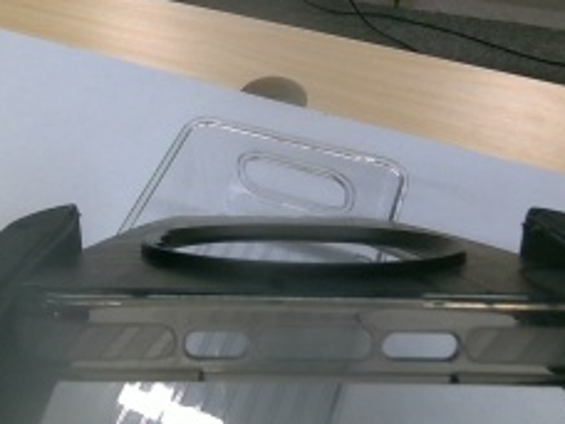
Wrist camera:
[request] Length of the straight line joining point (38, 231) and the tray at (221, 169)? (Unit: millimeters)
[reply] ~175 millimeters
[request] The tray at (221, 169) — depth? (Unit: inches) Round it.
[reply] 10 inches.
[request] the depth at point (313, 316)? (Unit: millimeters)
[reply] 71 millimeters from the camera.
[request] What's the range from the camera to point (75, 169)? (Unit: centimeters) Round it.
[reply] It's roughly 32 centimeters from the lens.
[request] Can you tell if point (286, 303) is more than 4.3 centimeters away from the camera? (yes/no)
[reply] yes
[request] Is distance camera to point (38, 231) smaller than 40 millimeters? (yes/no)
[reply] no
